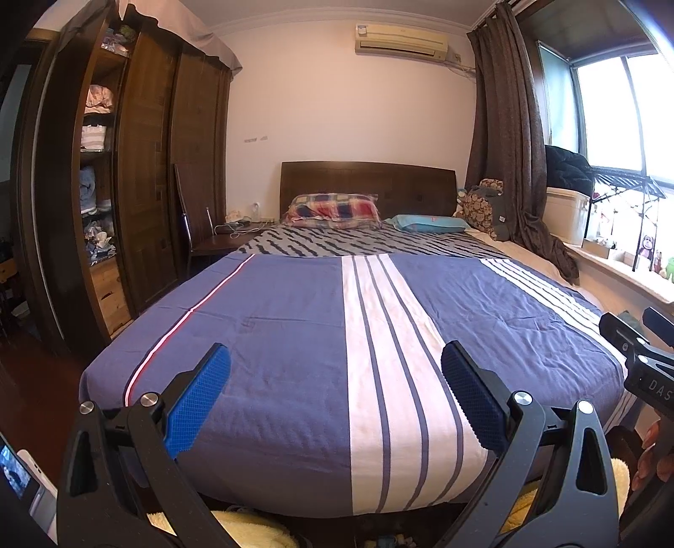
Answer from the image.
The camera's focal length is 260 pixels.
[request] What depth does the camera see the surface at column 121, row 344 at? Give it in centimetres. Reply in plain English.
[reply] Depth: 41.1 cm.
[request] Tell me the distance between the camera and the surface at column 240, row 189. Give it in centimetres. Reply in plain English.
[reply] It's roughly 214.0 cm from the lens.
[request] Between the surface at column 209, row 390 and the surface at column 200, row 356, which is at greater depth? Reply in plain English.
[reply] The surface at column 200, row 356 is the more distant one.
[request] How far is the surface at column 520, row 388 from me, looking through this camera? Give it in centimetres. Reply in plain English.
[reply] It's 32.8 cm away.
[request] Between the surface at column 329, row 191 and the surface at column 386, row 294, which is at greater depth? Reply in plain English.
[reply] The surface at column 329, row 191 is farther.
